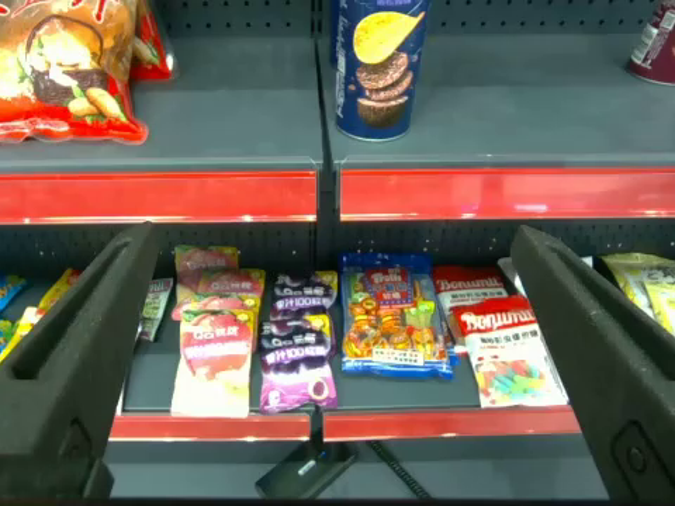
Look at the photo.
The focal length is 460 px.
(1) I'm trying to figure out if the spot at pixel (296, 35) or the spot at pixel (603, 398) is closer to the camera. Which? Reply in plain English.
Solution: The spot at pixel (603, 398) is in front.
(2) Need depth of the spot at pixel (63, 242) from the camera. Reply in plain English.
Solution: 802 mm from the camera.
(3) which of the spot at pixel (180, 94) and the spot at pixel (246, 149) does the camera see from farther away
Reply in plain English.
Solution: That's the spot at pixel (180, 94).
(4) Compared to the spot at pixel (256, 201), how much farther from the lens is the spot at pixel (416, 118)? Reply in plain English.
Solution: by 62 mm
